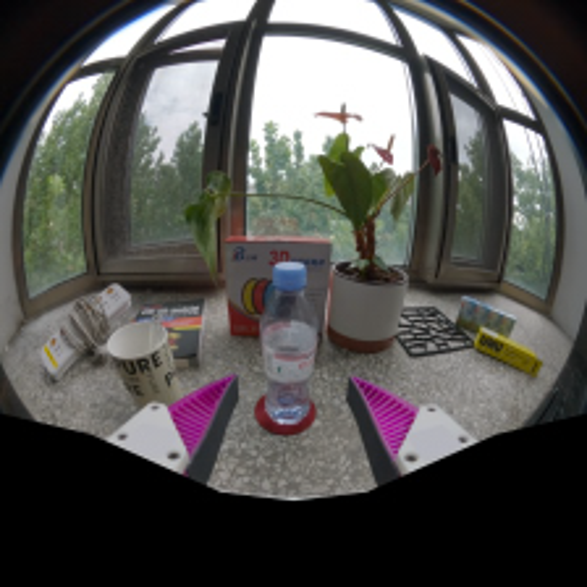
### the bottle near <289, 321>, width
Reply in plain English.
About 5.4 cm across.

